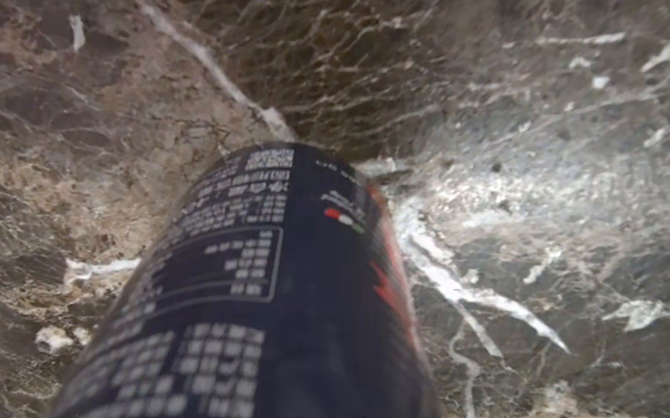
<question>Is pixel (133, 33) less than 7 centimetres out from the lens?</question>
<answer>no</answer>
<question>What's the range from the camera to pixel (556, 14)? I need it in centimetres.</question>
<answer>12.0</answer>
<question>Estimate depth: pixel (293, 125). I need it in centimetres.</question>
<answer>12.9</answer>
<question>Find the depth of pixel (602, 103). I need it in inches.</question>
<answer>5.1</answer>
